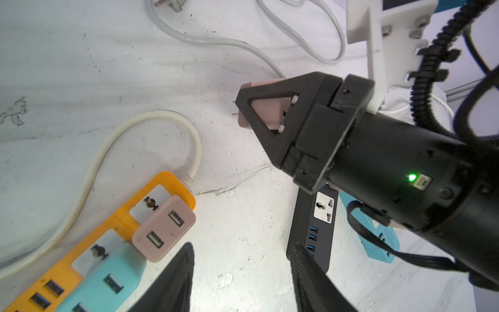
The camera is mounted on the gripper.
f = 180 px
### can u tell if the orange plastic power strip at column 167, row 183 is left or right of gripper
Left.

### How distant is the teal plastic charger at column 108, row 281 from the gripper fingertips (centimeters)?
Roughly 8.9cm.

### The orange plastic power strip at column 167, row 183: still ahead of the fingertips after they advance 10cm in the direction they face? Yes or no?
No.

